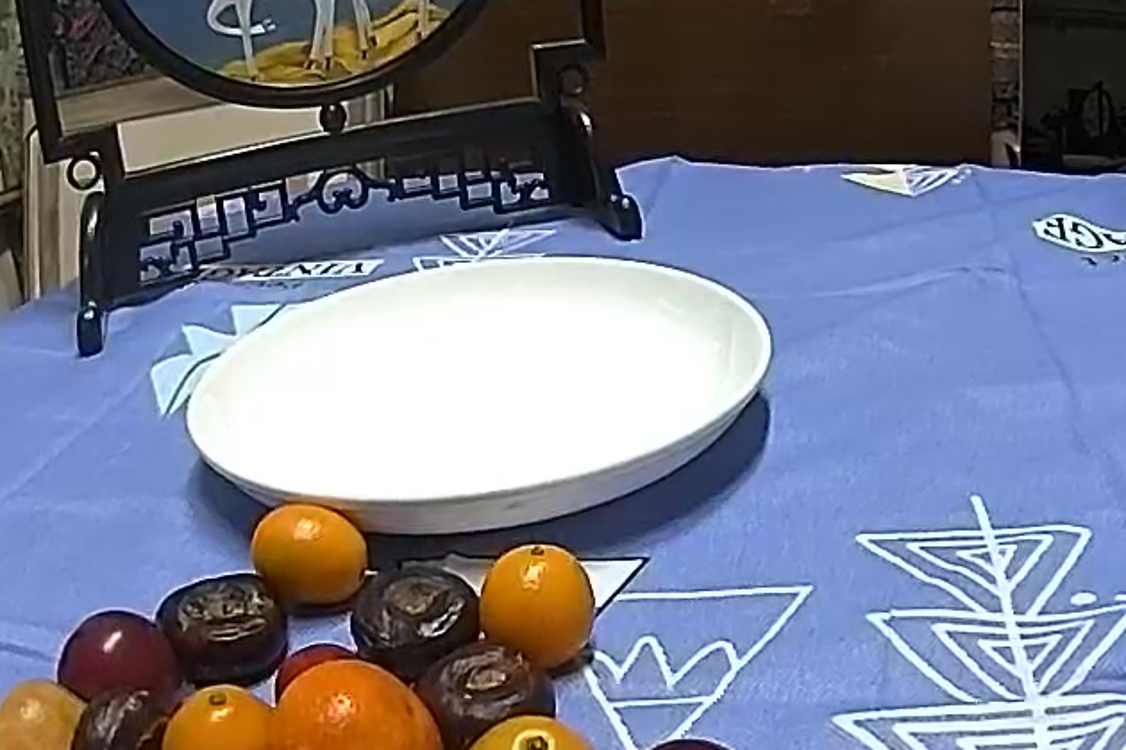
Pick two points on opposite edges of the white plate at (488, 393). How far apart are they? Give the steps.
Real size ≈ 25.2 cm
Edges: (197, 450), (770, 341)
Size in the image = √((770 − 197)² + (450 − 341)²) = 583 px
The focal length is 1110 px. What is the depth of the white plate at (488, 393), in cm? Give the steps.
Distance from the camera = focal length × real size / size in the image = 1110 × 25.2 / 583 = 48.0 cm
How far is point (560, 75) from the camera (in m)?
0.767
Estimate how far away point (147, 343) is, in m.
0.637
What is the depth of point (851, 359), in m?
0.540
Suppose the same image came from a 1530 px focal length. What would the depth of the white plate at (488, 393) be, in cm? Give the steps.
Distance from the camera = focal length × real size / size in the image = 1530 × 25.2 / 583 = 66.1 cm
